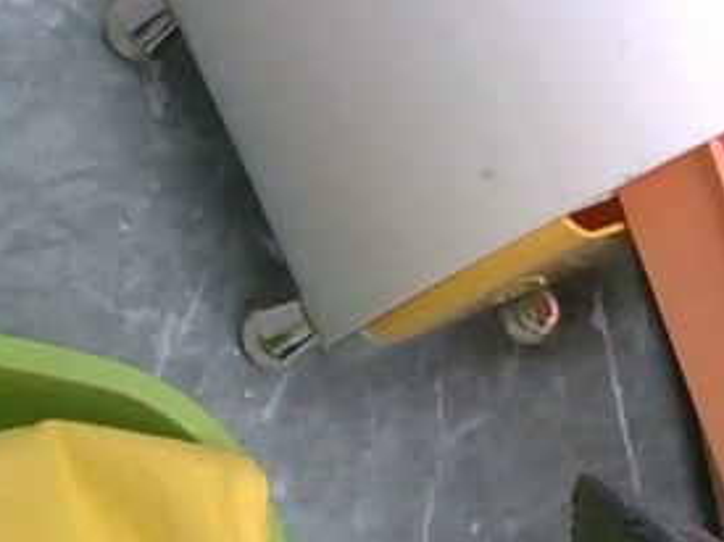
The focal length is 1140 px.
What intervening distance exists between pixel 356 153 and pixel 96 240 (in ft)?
0.42

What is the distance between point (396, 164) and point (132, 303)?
0.447 ft

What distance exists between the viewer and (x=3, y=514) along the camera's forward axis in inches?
10.24

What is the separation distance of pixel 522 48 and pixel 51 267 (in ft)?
0.61

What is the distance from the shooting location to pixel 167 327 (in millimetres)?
399

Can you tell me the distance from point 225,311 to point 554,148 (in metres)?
0.18

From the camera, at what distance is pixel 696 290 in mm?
270

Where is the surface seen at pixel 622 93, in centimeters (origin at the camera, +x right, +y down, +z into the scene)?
(5.7, -3.8, 25.7)

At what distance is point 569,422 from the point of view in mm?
503

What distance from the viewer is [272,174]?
0.35 m

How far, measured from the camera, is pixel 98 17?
0.43 m

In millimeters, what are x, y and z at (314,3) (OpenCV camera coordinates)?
(-13, -70, 308)

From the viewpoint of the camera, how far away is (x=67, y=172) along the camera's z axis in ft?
1.30

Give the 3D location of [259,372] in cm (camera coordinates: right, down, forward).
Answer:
(-3.8, 3.8, 41.5)

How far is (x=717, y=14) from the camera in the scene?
252 mm

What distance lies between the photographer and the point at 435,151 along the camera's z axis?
0.29 m

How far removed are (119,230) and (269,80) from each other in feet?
0.33

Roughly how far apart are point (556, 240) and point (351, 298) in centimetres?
7.3

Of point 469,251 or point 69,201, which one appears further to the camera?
point 69,201
